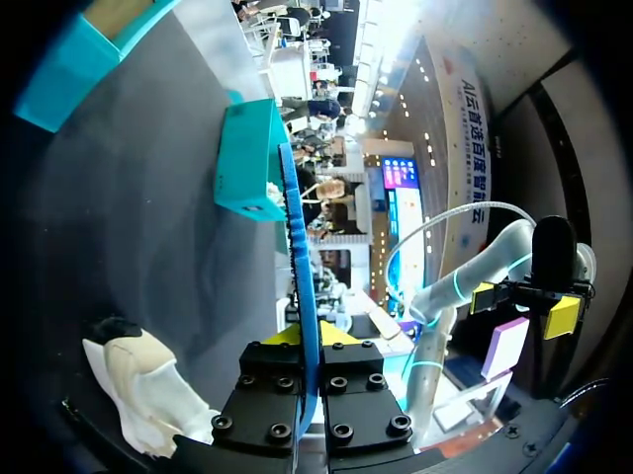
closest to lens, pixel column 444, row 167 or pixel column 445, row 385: pixel column 445, row 385
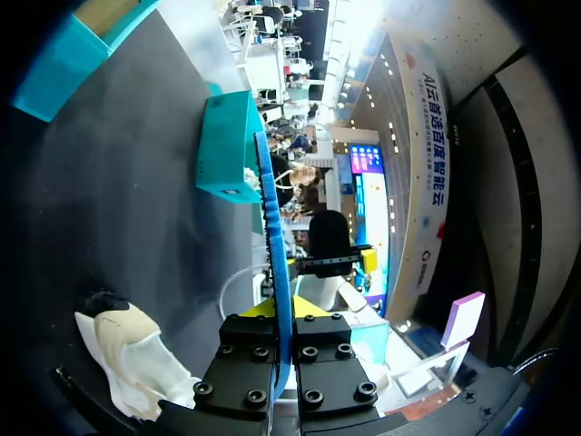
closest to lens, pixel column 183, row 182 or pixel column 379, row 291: pixel column 183, row 182
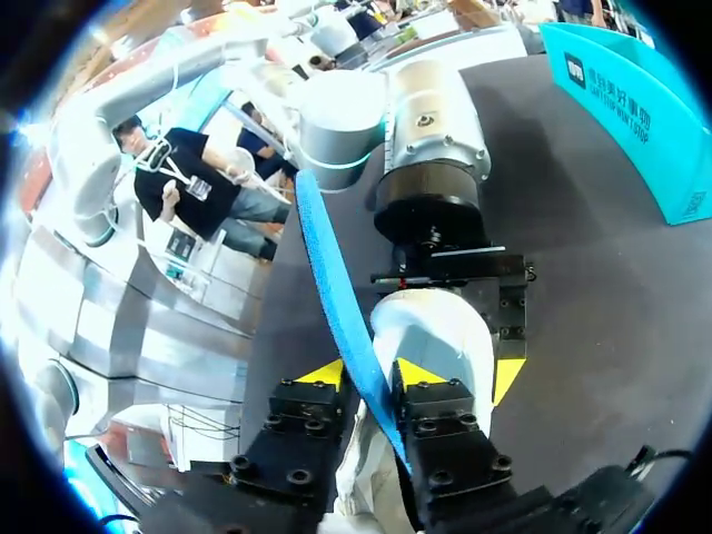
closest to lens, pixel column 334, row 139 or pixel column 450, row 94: pixel column 450, row 94
